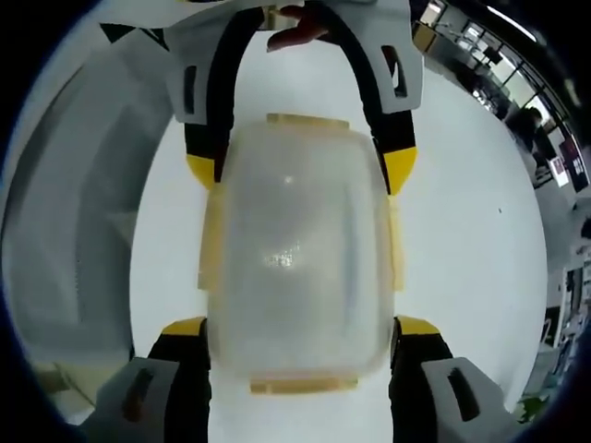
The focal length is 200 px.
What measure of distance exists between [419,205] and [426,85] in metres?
0.385

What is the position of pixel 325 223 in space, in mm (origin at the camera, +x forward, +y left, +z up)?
(148, -21, 2)

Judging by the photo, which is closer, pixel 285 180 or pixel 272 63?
pixel 285 180

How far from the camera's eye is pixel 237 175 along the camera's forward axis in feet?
0.461

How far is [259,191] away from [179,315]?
13.8 centimetres

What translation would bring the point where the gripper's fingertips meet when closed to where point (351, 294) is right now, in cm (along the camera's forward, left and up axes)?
(0.9, -2.9, 0.4)

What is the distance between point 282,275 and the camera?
0.445ft

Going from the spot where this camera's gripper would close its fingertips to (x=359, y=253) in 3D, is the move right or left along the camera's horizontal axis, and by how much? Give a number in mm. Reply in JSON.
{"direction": "right", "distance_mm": 36}

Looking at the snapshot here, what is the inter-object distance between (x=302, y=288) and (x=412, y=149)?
11.4 cm

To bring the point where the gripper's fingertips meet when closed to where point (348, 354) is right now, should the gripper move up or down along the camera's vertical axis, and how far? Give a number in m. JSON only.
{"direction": "down", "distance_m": 0.041}

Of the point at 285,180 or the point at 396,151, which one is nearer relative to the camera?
the point at 396,151

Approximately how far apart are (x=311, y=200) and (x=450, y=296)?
21.0cm

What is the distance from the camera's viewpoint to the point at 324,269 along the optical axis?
0.460 feet

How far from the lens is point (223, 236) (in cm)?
13.4

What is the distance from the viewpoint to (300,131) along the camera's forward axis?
15.6cm

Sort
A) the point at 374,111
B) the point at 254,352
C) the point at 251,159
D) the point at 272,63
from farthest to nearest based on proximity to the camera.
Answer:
the point at 272,63 > the point at 251,159 > the point at 254,352 > the point at 374,111

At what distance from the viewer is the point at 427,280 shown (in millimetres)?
180

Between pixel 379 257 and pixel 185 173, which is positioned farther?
pixel 185 173

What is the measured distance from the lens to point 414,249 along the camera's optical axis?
7.37 inches

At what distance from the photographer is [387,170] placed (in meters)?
0.096

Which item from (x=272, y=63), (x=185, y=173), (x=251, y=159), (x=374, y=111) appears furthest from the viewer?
(x=272, y=63)

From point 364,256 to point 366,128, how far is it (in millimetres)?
176

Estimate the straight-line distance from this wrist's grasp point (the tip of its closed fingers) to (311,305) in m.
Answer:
0.005

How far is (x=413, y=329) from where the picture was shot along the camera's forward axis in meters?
0.081

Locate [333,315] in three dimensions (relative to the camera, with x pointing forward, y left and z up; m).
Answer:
(0.131, -0.026, -0.065)

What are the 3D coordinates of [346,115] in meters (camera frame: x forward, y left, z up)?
(0.228, -0.065, 0.150)

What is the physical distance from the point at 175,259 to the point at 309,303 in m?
0.131
